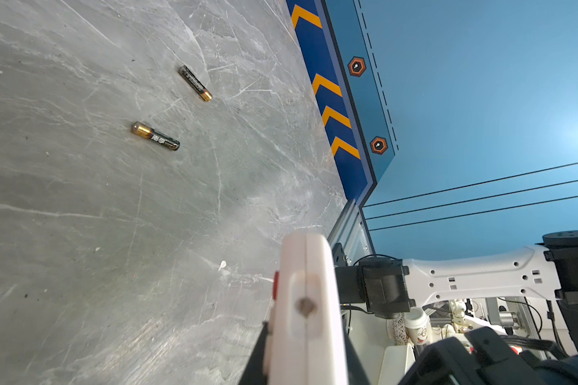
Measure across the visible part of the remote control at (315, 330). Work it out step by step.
Physical size ~ 1.7 cm
Edge pixels: (269, 330), (343, 330)
Size in pixels = 343 - 269 = 74 px
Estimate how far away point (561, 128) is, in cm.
57.9
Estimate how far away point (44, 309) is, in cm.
17.2
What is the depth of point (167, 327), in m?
0.238
